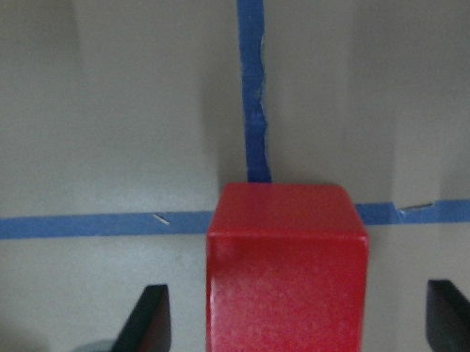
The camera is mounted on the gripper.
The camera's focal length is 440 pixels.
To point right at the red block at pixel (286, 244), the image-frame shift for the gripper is up.
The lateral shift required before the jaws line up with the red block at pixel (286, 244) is 5 millimeters to the left.
